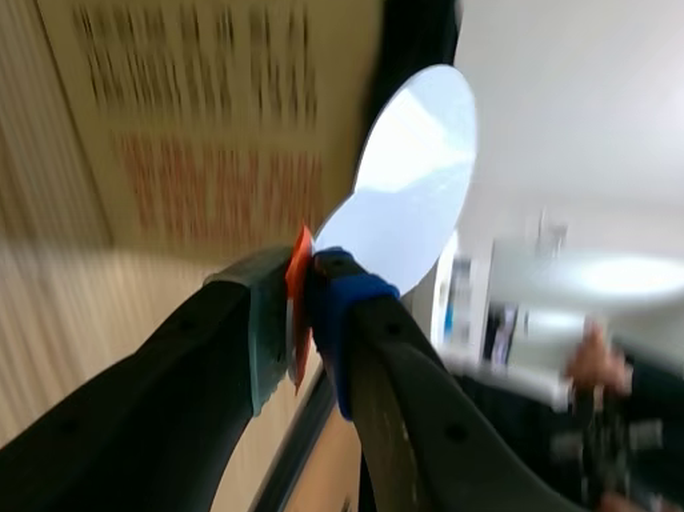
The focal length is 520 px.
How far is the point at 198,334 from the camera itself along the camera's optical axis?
84mm

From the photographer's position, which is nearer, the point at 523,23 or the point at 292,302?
the point at 292,302

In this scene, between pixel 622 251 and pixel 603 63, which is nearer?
pixel 603 63

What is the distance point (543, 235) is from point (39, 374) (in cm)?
262.1

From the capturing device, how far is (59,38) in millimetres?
150

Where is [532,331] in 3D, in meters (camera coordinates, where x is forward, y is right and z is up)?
(2.757, 1.017, -0.402)

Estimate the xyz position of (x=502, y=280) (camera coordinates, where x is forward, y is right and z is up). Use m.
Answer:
(2.709, 0.836, -0.129)

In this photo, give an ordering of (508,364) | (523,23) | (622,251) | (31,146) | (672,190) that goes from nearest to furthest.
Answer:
(31,146), (523,23), (672,190), (622,251), (508,364)

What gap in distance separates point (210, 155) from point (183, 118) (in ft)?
0.042

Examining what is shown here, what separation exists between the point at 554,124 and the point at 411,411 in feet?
6.579

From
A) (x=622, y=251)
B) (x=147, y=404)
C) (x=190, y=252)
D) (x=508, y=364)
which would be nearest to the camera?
(x=147, y=404)

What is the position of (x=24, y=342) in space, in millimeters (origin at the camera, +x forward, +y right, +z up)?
(168, -101, -27)

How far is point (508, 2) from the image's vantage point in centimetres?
135.9

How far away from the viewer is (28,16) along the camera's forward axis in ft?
0.485

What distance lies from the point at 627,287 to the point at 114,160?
2.774 meters

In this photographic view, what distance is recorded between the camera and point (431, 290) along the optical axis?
7.422ft

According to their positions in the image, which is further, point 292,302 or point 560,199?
point 560,199

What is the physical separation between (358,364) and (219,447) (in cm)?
2.8

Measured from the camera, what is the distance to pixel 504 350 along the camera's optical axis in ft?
9.128

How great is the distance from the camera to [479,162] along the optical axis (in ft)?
7.461

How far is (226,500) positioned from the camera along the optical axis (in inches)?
12.85

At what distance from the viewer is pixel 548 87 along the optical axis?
5.450 feet
